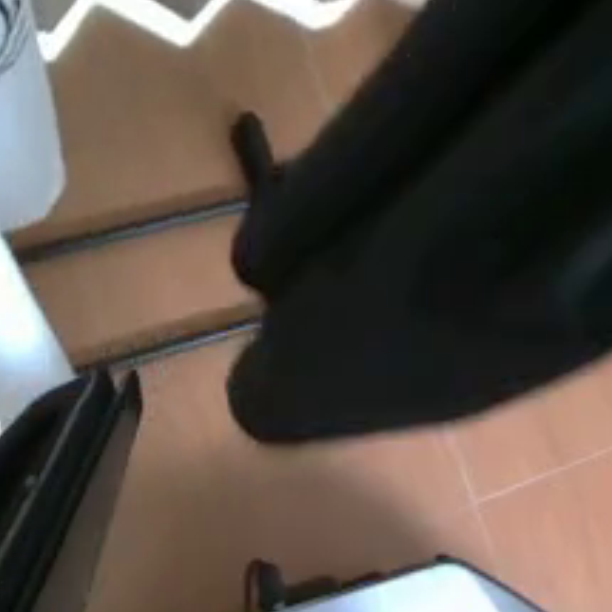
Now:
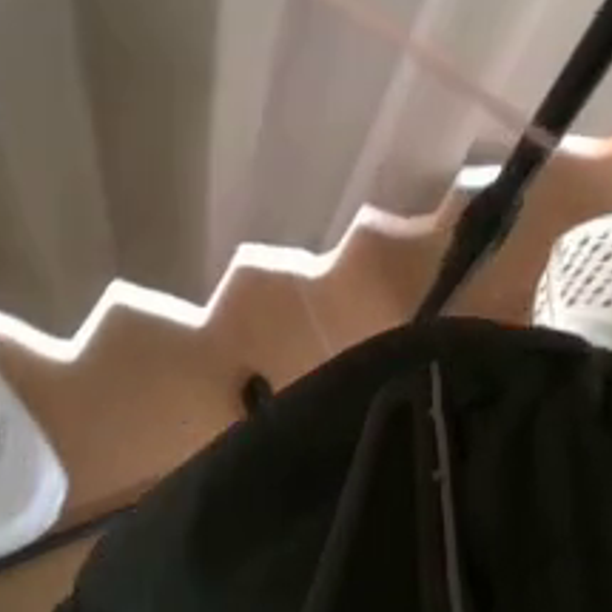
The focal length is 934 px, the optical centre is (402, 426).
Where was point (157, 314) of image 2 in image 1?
[141, 25]
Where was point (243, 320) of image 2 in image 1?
[234, 55]
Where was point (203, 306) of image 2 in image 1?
[191, 25]
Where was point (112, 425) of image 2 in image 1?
[87, 143]
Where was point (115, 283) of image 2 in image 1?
out of view
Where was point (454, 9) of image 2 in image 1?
out of view
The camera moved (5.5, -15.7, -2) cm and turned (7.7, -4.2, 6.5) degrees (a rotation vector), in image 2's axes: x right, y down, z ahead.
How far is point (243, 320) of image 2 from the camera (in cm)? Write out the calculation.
Match in image 1: (234, 55)
Lens distortion: small
With the camera's turn undone = (234, 55) rotated by (-7.7, 4.2, -6.5) degrees = (277, 213)
Parallax in y = 213 - 320 = -107 px
Pixels from centre = 213 - 426 = -213 px
Depth = (focal length · move down - pixels from centre · move ahead) / parallax = (934 · (-15.7) - (-213) · (-2)) / (-107) = (-14663.8 - 426) / (-107) = -15089.8 / (-107) = 141.0 cm
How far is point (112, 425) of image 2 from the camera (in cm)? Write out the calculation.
Match in image 1: (87, 143)
Lens distortion: small
With the camera's turn undone = (87, 143) rotated by (-7.7, 4.2, -6.5) degrees = (148, 311)
Parallax in y = 311 - 425 = -114 px
Pixels from centre = 311 - 426 = -115 px
Depth = (focal length · move down - pixels from centre · move ahead) / parallax = (934 · (-15.7) - (-115) · (-2)) / (-114) = (-14663.8 - 230) / (-114) = -14893.8 / (-114) = 130.6 cm
